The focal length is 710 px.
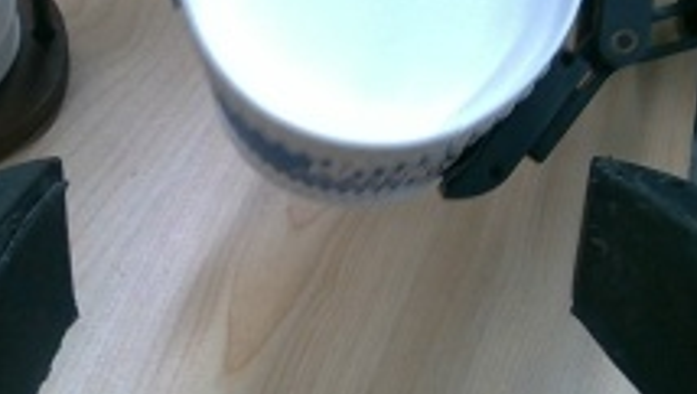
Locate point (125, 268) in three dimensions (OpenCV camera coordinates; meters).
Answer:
(-0.072, 0.023, 0.223)

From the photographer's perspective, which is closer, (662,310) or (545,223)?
(662,310)

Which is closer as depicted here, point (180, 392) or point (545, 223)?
point (180, 392)

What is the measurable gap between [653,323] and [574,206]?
0.655 feet

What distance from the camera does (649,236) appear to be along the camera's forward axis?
0.293 feet

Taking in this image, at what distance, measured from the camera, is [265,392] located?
0.215 m

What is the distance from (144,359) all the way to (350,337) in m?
0.065

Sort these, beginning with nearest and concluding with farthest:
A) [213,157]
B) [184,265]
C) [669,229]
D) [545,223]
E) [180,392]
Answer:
[669,229] < [180,392] < [184,265] < [213,157] < [545,223]

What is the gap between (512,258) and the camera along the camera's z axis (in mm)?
263

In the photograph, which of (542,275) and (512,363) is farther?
(542,275)

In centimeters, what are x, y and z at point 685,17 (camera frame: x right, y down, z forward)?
(7.0, -3.8, 15.8)

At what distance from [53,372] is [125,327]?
0.025 metres

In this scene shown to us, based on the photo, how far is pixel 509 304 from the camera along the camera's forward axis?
0.253m

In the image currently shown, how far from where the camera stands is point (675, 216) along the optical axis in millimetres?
85

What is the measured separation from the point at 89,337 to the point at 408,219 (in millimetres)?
117

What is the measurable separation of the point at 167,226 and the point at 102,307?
0.036 m

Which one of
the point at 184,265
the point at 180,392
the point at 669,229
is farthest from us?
the point at 184,265

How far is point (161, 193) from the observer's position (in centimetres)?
24.0

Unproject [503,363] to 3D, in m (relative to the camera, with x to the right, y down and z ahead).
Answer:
(0.049, 0.053, 0.240)

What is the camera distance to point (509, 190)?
0.279m

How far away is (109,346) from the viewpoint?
209 mm

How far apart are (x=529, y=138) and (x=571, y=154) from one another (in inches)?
5.79

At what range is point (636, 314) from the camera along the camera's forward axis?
0.302ft
